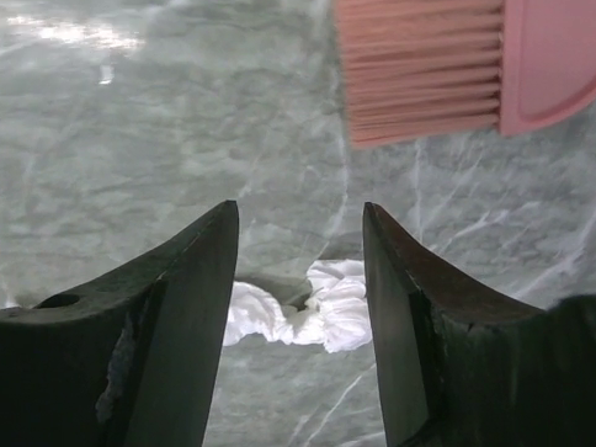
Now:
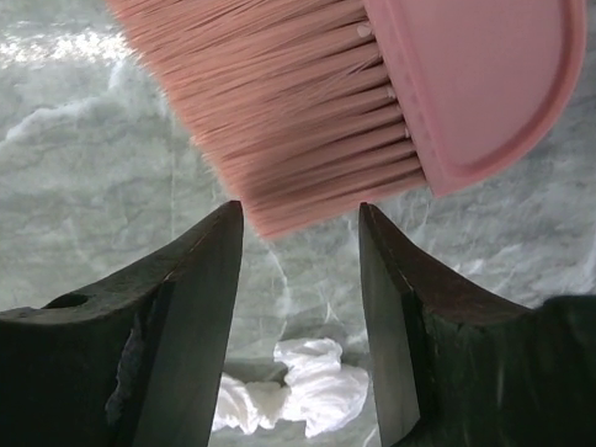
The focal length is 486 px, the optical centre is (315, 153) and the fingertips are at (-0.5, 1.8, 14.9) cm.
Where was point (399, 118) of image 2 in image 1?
[496, 60]
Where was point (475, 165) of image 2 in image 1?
[536, 116]
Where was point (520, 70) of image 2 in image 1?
[591, 42]
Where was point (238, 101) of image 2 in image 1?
[387, 13]
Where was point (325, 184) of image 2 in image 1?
[420, 104]
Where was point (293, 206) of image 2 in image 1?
[388, 118]
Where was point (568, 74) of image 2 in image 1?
out of view
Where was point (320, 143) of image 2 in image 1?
[431, 66]
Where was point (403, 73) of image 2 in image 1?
[514, 23]
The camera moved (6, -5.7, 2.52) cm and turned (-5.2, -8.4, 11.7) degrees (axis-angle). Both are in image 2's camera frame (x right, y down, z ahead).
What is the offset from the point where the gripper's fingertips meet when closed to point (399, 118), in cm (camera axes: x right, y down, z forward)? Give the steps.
Match in image 1: (496, 60)
Lens distortion: small
Without the rotation = (496, 60) rotated by (5.2, 8.4, -11.7) degrees = (558, -41)
Disparity in x = 558 - 399 = 159 px
Pixels from centre = 558 - 315 = 243 px
Depth = (focal length × move right - pixels from centre × move ahead) / disparity = (486 × 6 - 243 × 2.52) / 159 = (2916 - 612.36) / 159 = 2303.64 / 159 = 14.5 cm
Right of the camera = (x - centre x) × depth / focal length = (399 - 315) × 14.5 / 486 = 2.5 cm
Down from the camera = (y - centre y) × depth / focal length = (118 - 153) × 14.5 / 486 = -1.0 cm
Offset = (right, down, depth) - fingertips = (2.5, -1.0, 14.5) - (-0.5, 1.8, 14.9) = (3.0, -2.8, -0.4) cm
Between the fingers? no
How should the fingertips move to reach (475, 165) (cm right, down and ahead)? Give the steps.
Match in image 1: (536, 116)
Lens distortion: small
Without the rotation = (536, 116) rotated by (5.2, 8.4, -11.7) degrees = (614, 10)
Disparity in y = 10 - 165 = -155 px
Pixels from centre = 10 - 153 = -143 px
Depth = (focal length × move down - pixels from centre × move ahead) / disparity = (486 × (-5.7) - (-143) × 2.52) / (-155) = (-2770.2 - (-360.36)) / (-155) = -2409.84 / (-155) = 15.5 cm
Right of the camera = (x - centre x) × depth / focal length = (475 - 315) × 15.5 / 486 = 5.1 cm
Down from the camera = (y - centre y) × depth / focal length = (165 - 153) × 15.5 / 486 = 0.4 cm
Offset = (right, down, depth) - fingertips = (5.1, 0.4, 15.5) - (-0.5, 1.8, 14.9) = (5.6, -1.4, 0.6) cm
Between the fingers? no
